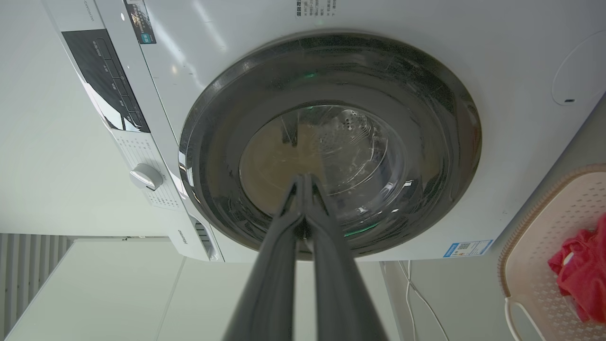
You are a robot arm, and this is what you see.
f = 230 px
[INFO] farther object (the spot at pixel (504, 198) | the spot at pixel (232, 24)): The spot at pixel (504, 198).
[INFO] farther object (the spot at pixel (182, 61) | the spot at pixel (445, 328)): The spot at pixel (445, 328).
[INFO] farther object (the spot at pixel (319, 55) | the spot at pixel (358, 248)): The spot at pixel (358, 248).
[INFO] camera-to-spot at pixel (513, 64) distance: 0.32 meters.
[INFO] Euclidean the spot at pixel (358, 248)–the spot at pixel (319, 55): 0.42 meters.
